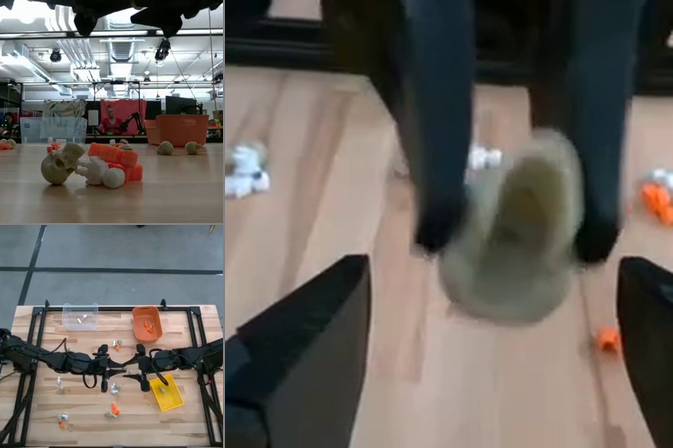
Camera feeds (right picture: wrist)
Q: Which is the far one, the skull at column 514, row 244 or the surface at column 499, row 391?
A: The surface at column 499, row 391, it's more distant.
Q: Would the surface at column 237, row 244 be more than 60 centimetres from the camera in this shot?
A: No
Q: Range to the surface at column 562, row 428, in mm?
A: The surface at column 562, row 428 sits about 328 millimetres away.
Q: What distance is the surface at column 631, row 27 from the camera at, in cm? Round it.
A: About 10 centimetres from the camera.
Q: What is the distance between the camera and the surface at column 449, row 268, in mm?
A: About 86 millimetres from the camera.
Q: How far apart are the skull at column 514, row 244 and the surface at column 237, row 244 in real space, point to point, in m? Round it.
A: Approximately 0.36 metres.
